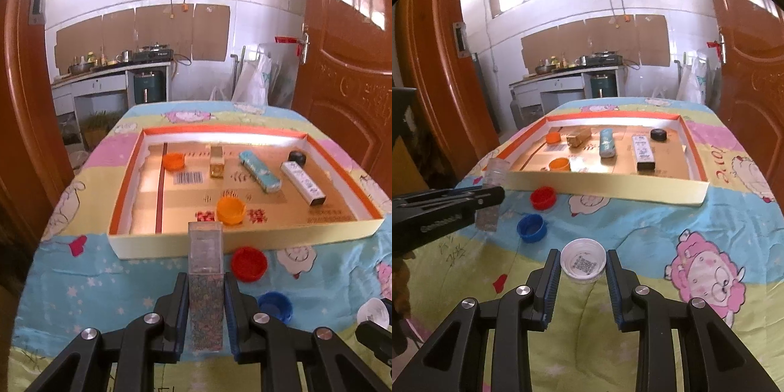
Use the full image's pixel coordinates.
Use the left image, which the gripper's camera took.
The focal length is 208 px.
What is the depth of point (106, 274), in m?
0.16
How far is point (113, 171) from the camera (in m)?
0.27
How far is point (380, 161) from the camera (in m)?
0.48
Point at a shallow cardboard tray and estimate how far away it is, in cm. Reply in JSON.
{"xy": [242, 241], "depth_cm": 17.3}
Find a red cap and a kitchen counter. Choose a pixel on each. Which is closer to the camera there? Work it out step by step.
Red cap: at (249, 262), depth ~ 17.3 cm
Kitchen counter: at (107, 72), depth ~ 113.2 cm
Depths: 17.3 < 113.2
Answer: red cap
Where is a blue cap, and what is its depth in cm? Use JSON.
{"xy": [274, 306], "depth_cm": 14.9}
